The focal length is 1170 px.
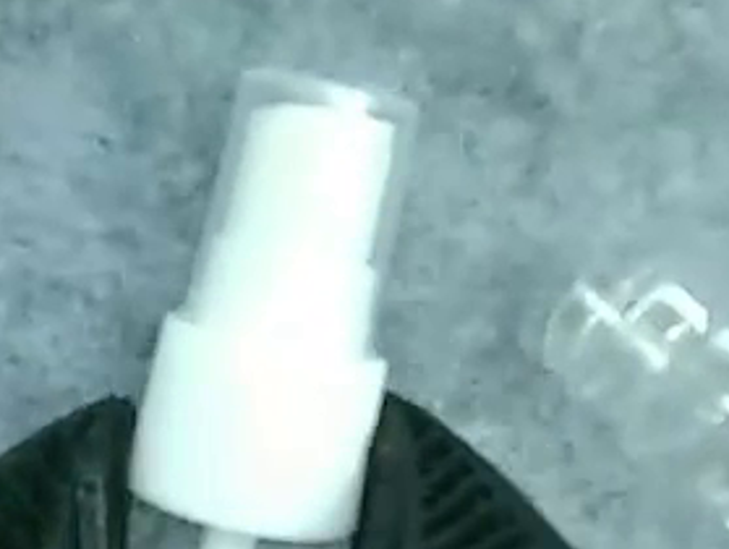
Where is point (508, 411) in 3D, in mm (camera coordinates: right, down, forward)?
(15, 14, 127)

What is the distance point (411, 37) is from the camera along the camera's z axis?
0.392 feet

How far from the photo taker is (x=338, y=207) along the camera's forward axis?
0.10 m

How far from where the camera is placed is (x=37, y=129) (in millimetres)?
118

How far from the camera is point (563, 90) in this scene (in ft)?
0.40

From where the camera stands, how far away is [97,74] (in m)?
0.12

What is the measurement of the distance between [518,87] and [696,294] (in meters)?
0.03

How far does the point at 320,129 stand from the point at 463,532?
0.04m

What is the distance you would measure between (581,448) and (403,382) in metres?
0.02

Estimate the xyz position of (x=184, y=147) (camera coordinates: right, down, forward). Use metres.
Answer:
(-0.018, -0.013, 0.119)

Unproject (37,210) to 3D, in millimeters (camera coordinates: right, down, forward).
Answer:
(-34, -7, 119)

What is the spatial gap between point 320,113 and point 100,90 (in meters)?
0.03

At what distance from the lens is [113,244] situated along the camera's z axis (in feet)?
0.40

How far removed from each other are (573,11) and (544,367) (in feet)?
0.12

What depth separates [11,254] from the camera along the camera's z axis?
0.392 ft

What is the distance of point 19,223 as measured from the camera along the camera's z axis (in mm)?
119

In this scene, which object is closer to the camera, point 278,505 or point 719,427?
point 278,505

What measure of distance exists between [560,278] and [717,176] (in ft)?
0.06

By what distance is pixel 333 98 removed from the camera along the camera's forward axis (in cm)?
12.0
